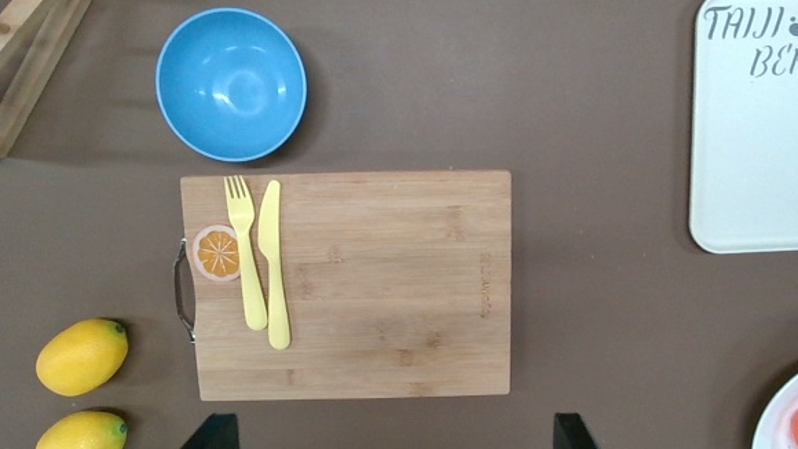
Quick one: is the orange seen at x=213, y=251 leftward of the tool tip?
yep

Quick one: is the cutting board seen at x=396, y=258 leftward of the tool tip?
yep

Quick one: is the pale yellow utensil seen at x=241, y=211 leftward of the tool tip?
yep

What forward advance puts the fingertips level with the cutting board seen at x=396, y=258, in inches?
roughly 14.9 inches

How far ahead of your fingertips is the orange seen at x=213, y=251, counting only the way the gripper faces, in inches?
roughly 14.7 inches

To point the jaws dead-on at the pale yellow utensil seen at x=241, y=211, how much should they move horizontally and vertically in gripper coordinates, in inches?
left: 7.0 inches / up: 1.7 inches

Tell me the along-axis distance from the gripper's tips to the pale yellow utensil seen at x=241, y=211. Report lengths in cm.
roughly 36.9 centimeters

